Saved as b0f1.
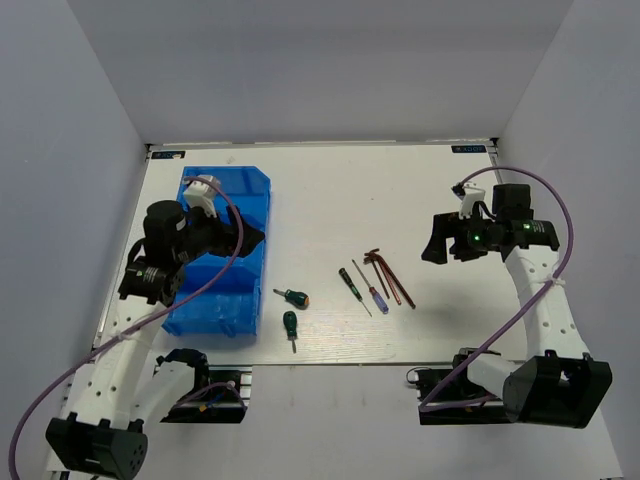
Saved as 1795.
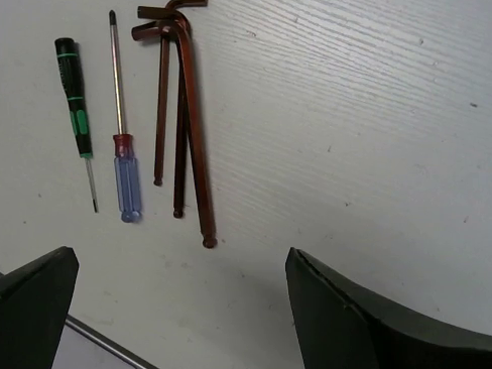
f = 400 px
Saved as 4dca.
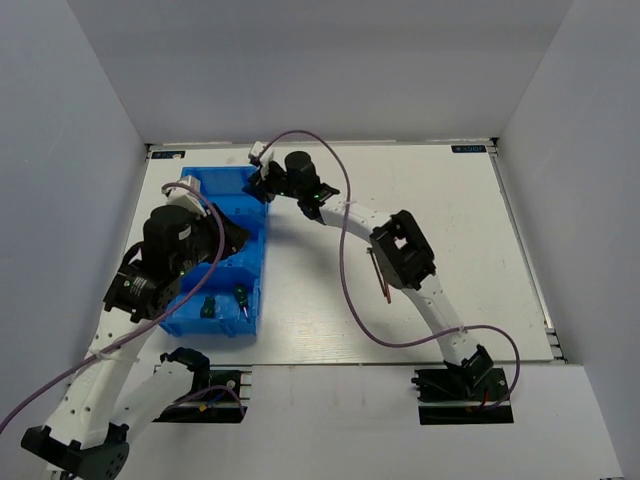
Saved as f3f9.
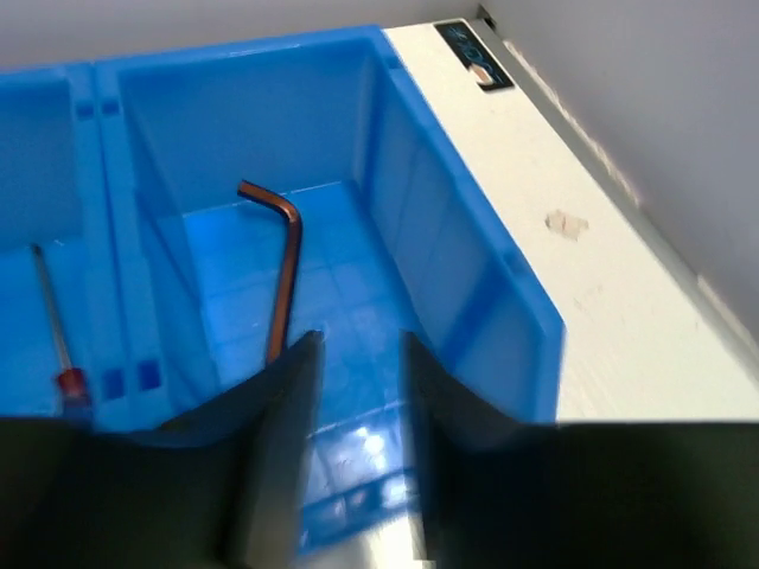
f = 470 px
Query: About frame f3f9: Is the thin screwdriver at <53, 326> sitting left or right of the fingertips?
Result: left
